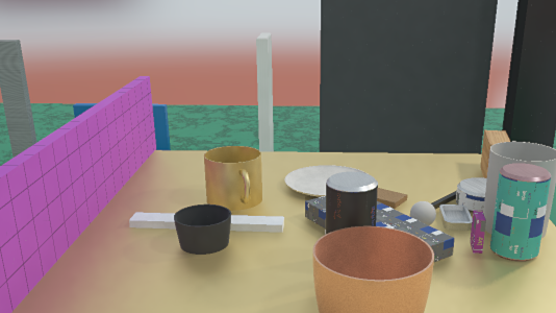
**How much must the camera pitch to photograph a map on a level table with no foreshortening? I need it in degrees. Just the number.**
72

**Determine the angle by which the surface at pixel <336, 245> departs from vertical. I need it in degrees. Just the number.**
3

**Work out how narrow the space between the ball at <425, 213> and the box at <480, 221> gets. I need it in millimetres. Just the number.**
63

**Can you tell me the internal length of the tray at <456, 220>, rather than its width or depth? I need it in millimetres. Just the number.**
64

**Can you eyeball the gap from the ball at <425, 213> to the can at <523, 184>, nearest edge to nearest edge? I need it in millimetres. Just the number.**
92

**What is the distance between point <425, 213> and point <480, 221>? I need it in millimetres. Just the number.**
99

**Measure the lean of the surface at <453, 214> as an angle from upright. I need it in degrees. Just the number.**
88

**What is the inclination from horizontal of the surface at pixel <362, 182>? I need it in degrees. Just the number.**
2

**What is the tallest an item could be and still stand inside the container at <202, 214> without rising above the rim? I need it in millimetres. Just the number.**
43

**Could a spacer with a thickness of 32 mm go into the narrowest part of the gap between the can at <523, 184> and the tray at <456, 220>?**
Yes

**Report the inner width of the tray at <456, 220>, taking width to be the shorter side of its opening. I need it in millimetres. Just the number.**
35

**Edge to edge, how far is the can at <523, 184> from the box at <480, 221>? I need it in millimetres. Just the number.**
12

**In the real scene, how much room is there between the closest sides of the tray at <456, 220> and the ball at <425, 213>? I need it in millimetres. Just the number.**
14

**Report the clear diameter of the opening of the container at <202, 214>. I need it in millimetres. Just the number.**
76

